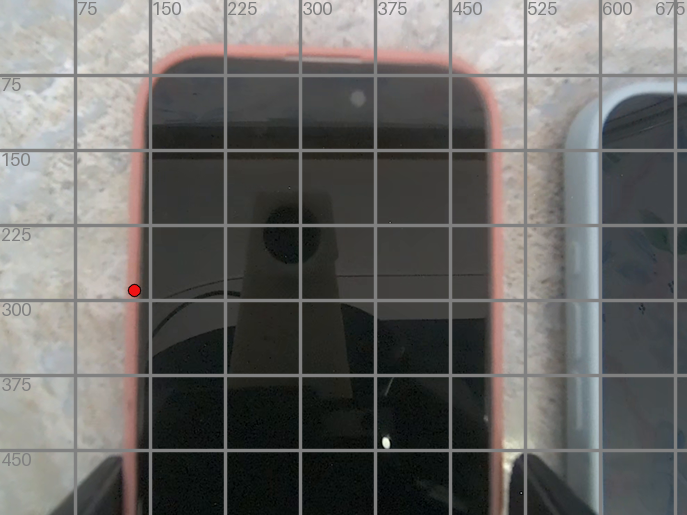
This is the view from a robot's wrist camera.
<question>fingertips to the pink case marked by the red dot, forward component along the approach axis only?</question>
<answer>about 0.014 meters</answer>
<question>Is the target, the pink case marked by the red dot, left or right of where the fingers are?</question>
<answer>left</answer>
